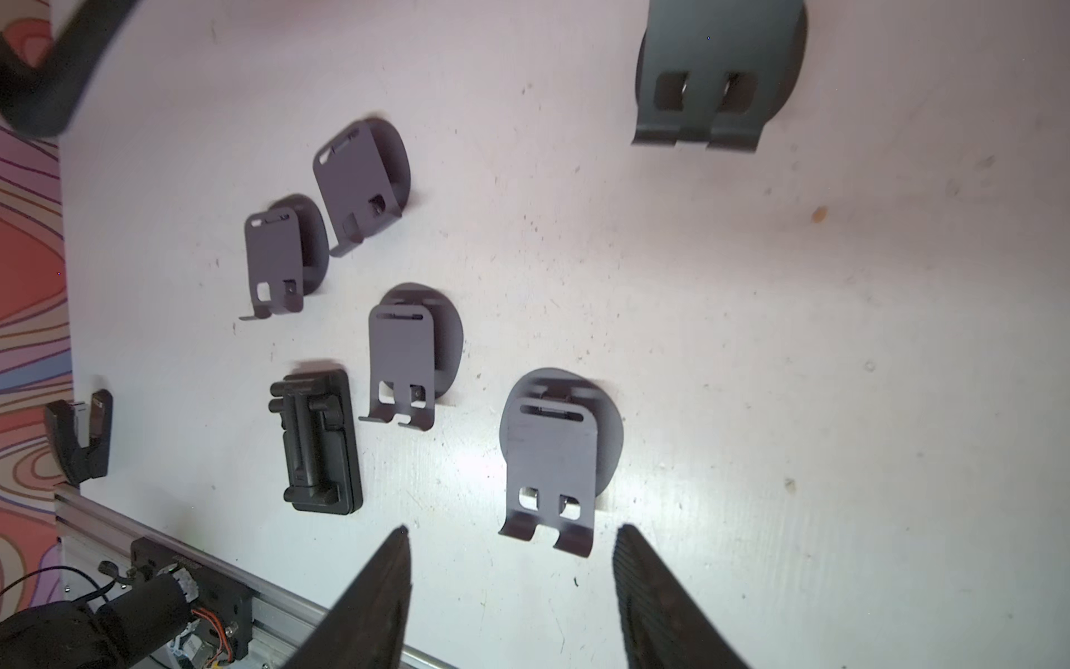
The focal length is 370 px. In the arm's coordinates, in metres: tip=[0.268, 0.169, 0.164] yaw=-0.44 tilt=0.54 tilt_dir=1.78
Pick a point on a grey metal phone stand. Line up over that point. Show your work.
Grey metal phone stand: at (562, 426)
Spot straight below the gripper: (604, 407)
Error right in the image ≈ -0.024 m
Error up in the image ≈ -0.009 m
Image right, in the arm's axes = (cos(yaw), sin(yaw)) = (cos(-0.44), sin(-0.44)) = (0.905, -0.426)
Image up, in the arm's axes = (-sin(yaw), cos(yaw)) = (0.426, 0.905)
Move = error right × image right + error up × image up = -0.024 × (0.905, -0.426) + (-0.009) × (0.426, 0.905) = (-0.026, 0.002) m
New position = tip + move = (0.268, 0.169) + (-0.026, 0.002) = (0.242, 0.171) m
Distance to move = √((-0.026)² + 0.002²) = 0.026 m
Lined up to begin with (within 0.02 m)? 0.026 ≥ 0.02, so no
